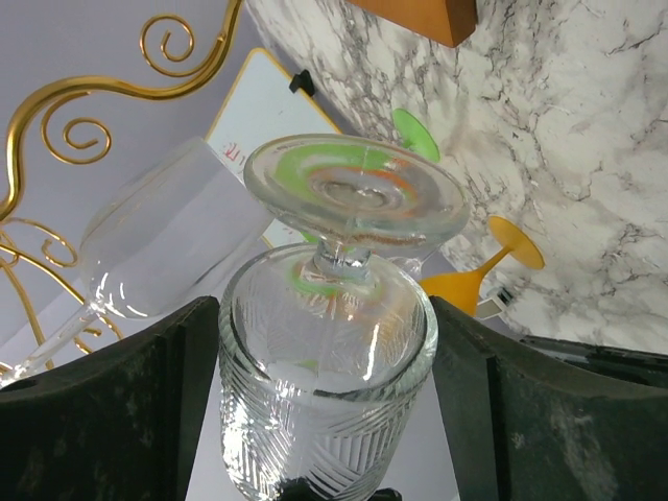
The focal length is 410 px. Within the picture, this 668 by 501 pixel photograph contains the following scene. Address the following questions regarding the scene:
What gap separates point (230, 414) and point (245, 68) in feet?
2.25

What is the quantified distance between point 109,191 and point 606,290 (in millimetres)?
831

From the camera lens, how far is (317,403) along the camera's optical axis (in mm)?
100

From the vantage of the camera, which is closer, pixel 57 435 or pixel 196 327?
pixel 57 435

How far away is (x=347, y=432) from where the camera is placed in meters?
0.11

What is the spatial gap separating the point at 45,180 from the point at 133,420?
755 millimetres

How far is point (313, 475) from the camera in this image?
121mm

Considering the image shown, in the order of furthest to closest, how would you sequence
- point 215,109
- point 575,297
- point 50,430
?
point 215,109
point 575,297
point 50,430

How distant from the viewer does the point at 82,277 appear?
19.7 centimetres

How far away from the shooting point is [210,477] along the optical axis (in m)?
0.74

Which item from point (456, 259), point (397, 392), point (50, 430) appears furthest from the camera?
point (456, 259)

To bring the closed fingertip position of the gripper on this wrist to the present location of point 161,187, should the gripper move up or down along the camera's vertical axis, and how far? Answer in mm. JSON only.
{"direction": "up", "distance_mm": 49}

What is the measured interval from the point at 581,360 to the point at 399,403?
1.675 ft

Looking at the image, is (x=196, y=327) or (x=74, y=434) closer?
(x=74, y=434)

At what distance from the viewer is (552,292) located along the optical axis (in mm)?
451

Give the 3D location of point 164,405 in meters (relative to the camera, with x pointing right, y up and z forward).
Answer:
(-0.043, -0.037, 0.100)

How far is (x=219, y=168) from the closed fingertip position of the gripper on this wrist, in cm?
8.6

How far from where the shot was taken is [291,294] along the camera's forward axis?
0.366 ft

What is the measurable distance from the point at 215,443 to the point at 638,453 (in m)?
0.85

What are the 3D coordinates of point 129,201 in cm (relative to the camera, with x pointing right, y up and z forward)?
(-9.4, 2.3, 18.5)

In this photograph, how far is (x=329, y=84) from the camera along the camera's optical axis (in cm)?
59.1

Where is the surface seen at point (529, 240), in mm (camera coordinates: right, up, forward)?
(189, 13, 400)

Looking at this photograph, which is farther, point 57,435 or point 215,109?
point 215,109

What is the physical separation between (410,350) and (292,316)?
33 millimetres

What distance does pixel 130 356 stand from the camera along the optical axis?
0.09 meters

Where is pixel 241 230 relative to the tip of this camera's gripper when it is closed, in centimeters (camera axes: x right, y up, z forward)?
(-4.1, 3.1, 5.0)

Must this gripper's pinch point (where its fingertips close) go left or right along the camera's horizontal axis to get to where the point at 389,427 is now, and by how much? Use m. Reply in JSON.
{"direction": "right", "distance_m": 0.020}
